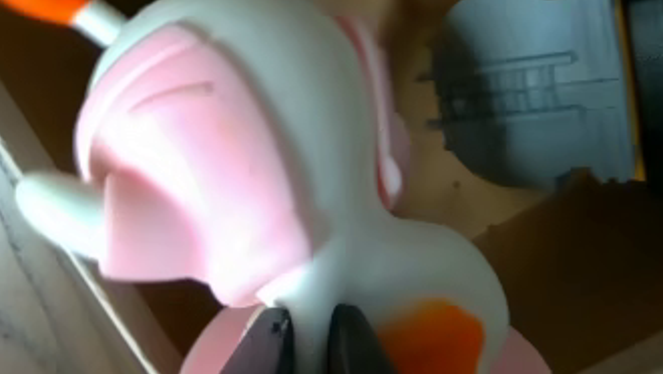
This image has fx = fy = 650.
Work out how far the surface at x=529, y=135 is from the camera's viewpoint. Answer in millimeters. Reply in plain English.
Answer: Relative to the camera, the surface at x=529, y=135 sits at a depth of 147 mm.
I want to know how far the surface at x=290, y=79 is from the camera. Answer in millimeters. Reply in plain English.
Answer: The z-distance from the camera to the surface at x=290, y=79 is 98 mm.
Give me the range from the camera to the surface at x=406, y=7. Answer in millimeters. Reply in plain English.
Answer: The camera sees the surface at x=406, y=7 at a depth of 218 mm.
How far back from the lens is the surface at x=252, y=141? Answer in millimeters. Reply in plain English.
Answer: The distance from the camera to the surface at x=252, y=141 is 96 mm.
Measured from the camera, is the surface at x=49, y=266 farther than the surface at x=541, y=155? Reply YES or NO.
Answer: YES
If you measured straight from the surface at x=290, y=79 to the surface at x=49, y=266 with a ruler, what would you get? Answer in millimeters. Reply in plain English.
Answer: A straight line from the surface at x=290, y=79 to the surface at x=49, y=266 would be 180 mm long.
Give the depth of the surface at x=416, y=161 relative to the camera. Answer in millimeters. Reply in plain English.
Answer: In this image, the depth of the surface at x=416, y=161 is roughly 229 mm.
